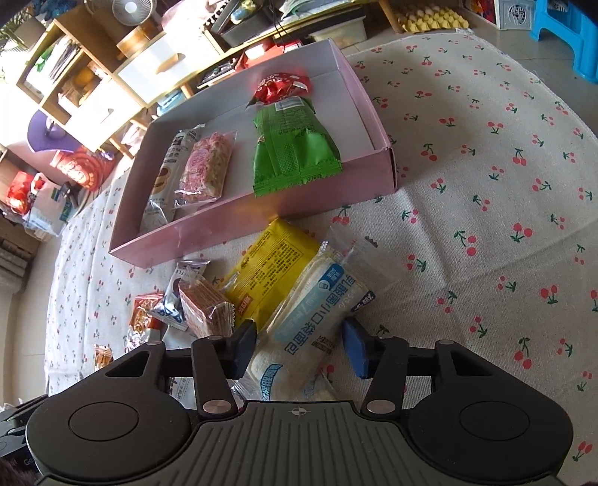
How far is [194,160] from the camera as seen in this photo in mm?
236

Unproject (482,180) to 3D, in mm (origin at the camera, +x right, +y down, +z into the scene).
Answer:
(128, -54, 160)

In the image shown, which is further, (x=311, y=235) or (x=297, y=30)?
(x=297, y=30)

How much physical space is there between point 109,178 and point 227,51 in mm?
903

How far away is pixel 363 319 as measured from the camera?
0.160 m

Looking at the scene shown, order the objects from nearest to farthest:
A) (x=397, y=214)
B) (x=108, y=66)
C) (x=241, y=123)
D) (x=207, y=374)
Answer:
1. (x=207, y=374)
2. (x=397, y=214)
3. (x=241, y=123)
4. (x=108, y=66)

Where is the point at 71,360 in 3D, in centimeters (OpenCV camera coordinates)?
(-31.4, 14.0, 26.7)

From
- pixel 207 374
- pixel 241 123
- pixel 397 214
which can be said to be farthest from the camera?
pixel 241 123

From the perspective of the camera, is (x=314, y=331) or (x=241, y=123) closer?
(x=314, y=331)

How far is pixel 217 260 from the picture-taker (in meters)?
0.221

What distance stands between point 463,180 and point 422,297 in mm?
90

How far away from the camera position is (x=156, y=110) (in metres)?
0.981

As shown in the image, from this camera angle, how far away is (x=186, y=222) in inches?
7.48

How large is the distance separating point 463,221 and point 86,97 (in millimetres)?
1347

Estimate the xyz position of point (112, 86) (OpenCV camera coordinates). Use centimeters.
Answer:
(-72.2, -66.1, 74.0)

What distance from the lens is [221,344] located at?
0.307ft

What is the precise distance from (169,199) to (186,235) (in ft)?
0.217

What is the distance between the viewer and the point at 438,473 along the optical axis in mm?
34

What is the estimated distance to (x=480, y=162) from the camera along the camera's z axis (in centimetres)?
16.5

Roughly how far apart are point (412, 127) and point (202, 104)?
0.797 ft

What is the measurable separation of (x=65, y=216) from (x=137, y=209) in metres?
1.668

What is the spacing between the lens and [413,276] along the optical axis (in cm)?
15.9

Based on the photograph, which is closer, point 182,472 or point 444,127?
point 182,472
